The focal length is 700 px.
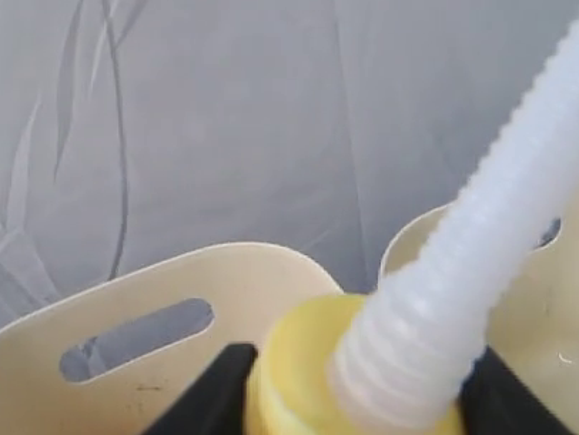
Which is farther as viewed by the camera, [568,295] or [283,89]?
[283,89]

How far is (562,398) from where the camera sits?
0.419 m

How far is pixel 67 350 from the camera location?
352 mm

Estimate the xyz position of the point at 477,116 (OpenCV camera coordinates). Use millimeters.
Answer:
(154, -83, 564)

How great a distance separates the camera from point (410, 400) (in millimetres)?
92

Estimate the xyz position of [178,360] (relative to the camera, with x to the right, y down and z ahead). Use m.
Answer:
(-0.058, 0.076, 0.384)

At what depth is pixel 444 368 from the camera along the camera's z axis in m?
0.093

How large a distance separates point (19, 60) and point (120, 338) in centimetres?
21.4

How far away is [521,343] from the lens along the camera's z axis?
1.411 feet

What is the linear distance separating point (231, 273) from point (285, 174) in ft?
0.652

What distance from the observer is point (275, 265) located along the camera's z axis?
35.0cm

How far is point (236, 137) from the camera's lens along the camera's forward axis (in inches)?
20.17

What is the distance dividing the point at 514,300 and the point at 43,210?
1.066 feet

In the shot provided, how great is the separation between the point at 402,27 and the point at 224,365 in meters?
0.426

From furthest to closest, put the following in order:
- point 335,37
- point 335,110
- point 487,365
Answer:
point 335,110 > point 335,37 > point 487,365

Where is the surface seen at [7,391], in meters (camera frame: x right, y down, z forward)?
(-0.126, 0.078, 0.334)

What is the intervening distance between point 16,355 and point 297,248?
0.300 metres

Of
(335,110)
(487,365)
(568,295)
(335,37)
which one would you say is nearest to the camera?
(487,365)

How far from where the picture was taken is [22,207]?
1.657ft

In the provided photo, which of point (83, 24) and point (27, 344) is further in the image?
point (83, 24)

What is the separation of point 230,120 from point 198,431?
42.6 cm

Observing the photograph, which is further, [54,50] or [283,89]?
[283,89]

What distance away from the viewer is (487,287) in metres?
0.091
